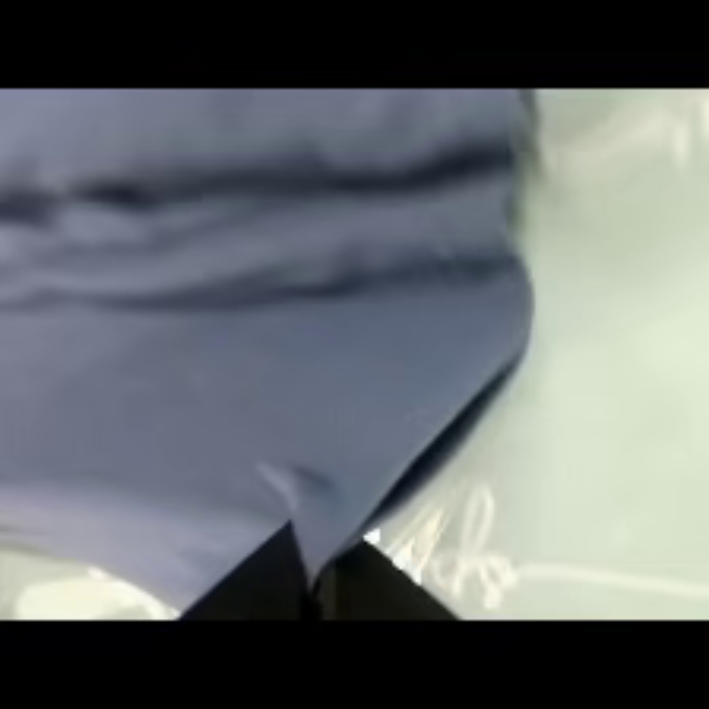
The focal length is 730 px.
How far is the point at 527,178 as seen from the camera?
19.8cm

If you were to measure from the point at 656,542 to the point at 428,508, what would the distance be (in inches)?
2.94

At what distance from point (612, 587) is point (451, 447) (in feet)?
0.217

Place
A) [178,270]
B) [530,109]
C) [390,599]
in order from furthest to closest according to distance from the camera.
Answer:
1. [178,270]
2. [530,109]
3. [390,599]

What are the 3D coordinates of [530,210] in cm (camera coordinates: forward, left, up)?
(20.1, -6.2, 5.1)

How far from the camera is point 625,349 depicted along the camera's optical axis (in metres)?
0.200

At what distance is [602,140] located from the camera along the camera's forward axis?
7.26 inches

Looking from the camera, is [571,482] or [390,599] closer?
[390,599]

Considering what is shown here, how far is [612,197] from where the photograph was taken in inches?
7.41

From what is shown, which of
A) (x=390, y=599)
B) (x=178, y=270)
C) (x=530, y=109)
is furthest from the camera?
(x=178, y=270)

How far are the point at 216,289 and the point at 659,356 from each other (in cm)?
14.9

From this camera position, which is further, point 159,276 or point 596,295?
point 159,276

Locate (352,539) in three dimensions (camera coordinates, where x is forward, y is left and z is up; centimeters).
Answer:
(17.8, -1.1, -3.6)

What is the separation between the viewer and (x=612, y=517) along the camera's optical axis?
220mm

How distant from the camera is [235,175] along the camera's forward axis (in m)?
0.243

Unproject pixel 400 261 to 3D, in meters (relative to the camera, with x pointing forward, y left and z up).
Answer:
(0.230, -0.029, 0.042)

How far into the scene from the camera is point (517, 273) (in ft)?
0.691

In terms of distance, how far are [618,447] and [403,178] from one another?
4.00 inches

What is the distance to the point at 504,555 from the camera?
0.814ft

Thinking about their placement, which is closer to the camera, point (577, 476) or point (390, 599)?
point (390, 599)

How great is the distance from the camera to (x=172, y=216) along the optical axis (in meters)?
0.261

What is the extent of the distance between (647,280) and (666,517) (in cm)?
7.0

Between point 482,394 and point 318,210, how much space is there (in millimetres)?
80
